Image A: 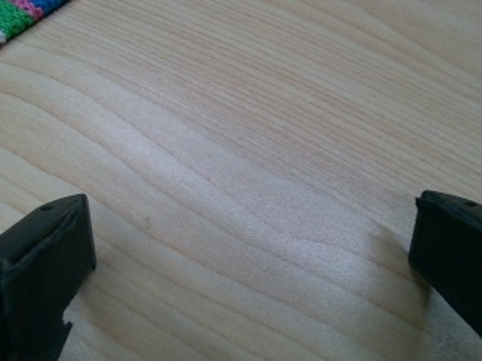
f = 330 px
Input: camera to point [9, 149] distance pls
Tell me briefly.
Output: About 0.110 m.
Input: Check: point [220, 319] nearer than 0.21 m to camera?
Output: Yes.
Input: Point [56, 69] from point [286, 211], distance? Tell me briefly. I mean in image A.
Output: roughly 0.106 m
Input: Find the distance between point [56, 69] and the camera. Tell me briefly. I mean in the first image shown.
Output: Approximately 0.127 m.
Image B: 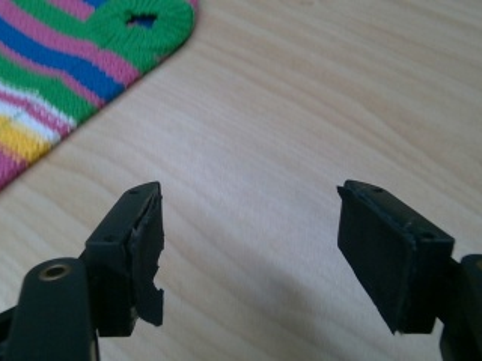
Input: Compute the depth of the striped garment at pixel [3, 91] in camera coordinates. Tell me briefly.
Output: I'd say 0.179 m.
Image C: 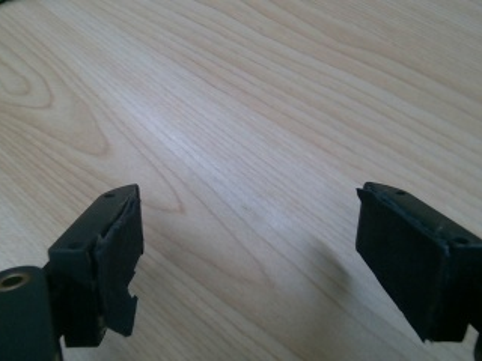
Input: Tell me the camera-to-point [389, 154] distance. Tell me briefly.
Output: Estimated at 0.145 m.
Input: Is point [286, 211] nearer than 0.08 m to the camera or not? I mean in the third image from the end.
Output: No.
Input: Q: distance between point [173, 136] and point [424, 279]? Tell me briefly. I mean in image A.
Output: They're about 0.091 m apart.
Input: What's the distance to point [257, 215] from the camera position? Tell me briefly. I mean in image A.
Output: Roughly 0.105 m.
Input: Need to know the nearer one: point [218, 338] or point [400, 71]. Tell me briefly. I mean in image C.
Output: Point [218, 338] sits closer.
